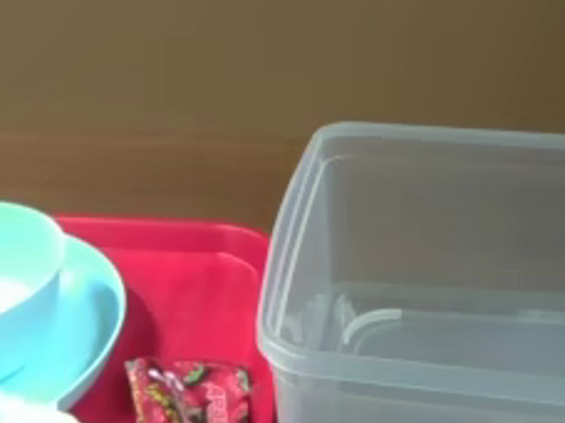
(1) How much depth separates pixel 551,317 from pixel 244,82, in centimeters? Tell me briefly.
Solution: 20.9 centimeters behind.
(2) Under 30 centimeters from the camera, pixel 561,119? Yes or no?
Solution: No.
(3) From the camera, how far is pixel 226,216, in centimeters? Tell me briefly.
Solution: About 51.4 centimeters.
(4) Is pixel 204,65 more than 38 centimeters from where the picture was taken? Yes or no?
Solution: Yes.
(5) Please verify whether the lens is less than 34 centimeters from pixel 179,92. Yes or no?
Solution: No.
